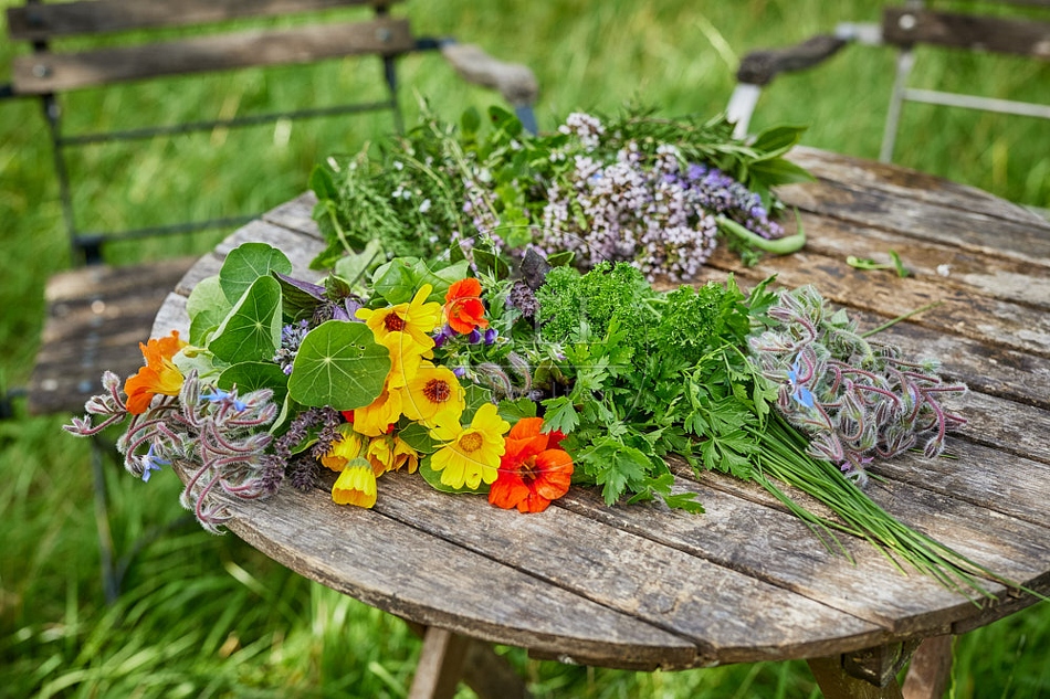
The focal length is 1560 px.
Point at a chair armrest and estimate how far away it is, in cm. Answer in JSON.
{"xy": [787, 59], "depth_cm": 154.9}
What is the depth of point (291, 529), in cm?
87.3
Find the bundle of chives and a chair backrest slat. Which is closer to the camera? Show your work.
Bundle of chives: at (859, 511), depth: about 86.8 cm
Chair backrest slat: at (210, 55), depth: about 169.6 cm
Comparison: 86.8 < 169.6
Closer to the camera: bundle of chives
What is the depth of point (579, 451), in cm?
89.4
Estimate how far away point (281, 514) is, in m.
0.884
